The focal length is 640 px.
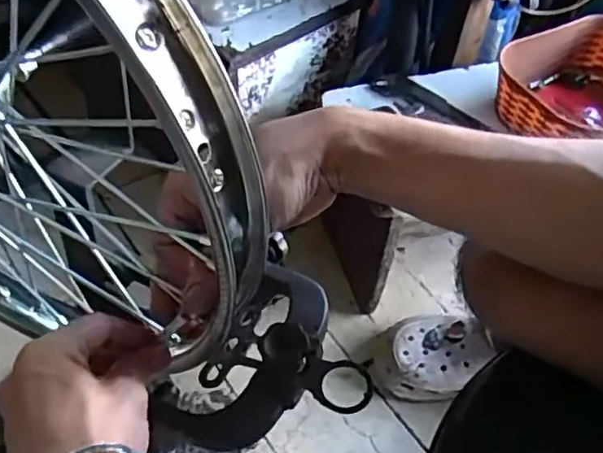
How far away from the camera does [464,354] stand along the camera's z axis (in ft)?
2.49

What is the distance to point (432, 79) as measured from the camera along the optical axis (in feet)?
2.63

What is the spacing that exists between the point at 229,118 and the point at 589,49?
65.5 centimetres

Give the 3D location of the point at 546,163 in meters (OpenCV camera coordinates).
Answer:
(0.128, -0.033, 0.334)

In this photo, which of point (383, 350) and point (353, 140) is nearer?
point (353, 140)

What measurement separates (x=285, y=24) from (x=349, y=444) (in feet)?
1.64

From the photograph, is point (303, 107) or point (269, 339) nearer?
point (269, 339)

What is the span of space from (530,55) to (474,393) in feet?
1.60

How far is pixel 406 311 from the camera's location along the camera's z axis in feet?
2.84

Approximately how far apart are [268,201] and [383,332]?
528 mm

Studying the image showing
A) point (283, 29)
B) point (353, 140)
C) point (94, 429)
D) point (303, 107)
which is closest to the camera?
point (94, 429)

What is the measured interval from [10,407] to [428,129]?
253mm

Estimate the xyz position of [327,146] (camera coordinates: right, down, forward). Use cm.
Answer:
(1.4, -4.3, 34.2)

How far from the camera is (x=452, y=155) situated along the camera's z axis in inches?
13.55

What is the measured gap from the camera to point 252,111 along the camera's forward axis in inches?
31.18

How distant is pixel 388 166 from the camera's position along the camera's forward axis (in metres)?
0.35

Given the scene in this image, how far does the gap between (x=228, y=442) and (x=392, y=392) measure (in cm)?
45.2

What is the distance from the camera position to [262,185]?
0.33 metres

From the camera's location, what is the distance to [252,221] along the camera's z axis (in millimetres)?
339

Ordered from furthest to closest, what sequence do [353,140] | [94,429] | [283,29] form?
[283,29], [353,140], [94,429]

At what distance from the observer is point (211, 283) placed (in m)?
0.35

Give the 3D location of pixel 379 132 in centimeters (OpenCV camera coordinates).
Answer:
(4.2, -5.1, 34.5)
